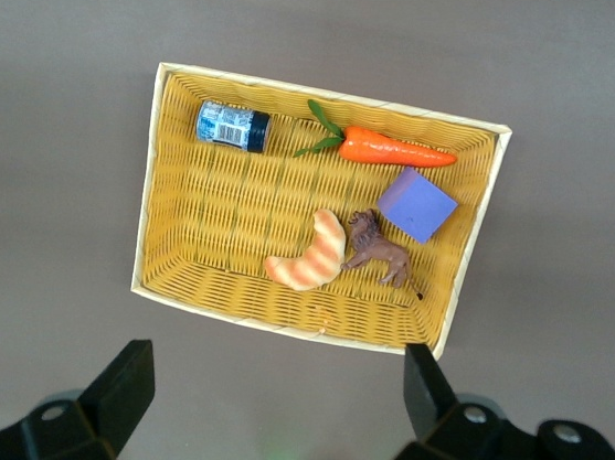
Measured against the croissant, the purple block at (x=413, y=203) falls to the right in the image.
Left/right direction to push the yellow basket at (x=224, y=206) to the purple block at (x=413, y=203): right.
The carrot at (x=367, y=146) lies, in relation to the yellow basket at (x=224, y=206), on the right side of it in the image.
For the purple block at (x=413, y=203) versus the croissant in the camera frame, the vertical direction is up.
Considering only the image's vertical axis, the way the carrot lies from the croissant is up.
